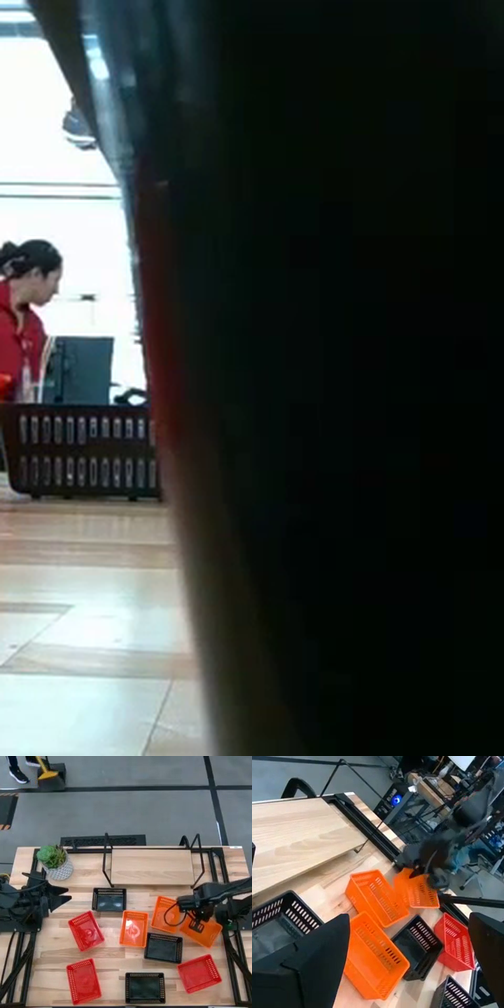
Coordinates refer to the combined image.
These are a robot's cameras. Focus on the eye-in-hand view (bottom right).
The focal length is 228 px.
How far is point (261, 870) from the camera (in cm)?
41.3
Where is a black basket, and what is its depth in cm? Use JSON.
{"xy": [260, 930], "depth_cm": 39.2}
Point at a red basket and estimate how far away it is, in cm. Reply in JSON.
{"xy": [453, 941], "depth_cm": 73.9}
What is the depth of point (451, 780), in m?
2.297
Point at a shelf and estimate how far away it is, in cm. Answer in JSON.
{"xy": [267, 839], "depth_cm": 46.6}
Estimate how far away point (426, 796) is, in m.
2.013
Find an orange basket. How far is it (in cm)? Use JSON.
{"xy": [375, 952], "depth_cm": 51.4}
